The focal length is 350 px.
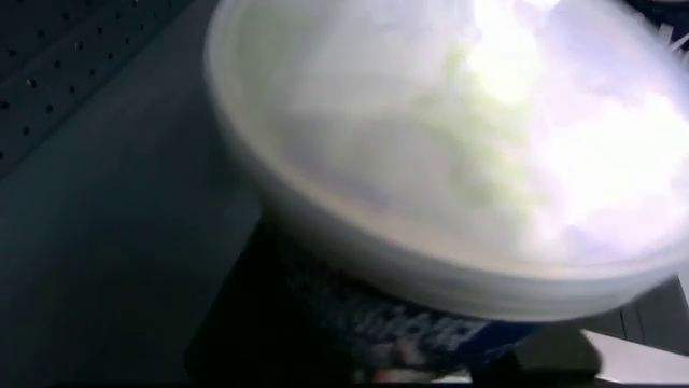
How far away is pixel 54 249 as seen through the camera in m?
0.23

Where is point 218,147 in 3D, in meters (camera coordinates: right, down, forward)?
(-0.105, -0.045, 0.293)

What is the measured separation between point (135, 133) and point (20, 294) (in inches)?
5.54

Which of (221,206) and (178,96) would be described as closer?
(221,206)

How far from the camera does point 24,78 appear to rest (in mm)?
255

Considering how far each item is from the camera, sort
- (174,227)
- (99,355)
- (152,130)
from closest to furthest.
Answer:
(99,355) → (174,227) → (152,130)

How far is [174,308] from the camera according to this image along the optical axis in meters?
0.22

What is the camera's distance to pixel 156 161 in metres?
0.28

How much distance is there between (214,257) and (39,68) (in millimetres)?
200

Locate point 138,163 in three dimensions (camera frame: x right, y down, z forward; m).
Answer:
(-0.161, -0.030, 0.275)

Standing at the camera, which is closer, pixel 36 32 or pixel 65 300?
pixel 65 300

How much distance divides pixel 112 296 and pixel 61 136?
0.512ft

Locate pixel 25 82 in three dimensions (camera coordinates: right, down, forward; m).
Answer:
(-0.232, -0.087, 0.257)

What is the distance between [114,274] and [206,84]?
19.6 centimetres

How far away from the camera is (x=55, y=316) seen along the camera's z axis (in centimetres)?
20.6

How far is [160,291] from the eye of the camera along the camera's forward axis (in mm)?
220

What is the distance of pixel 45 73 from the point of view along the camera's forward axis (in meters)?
0.27

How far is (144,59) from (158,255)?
0.744 feet

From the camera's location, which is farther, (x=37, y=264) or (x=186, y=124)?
(x=186, y=124)

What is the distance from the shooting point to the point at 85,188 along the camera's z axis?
0.26m

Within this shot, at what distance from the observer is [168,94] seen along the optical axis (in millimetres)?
325

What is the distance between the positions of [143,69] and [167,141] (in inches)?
4.19

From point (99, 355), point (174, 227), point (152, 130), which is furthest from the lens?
point (152, 130)
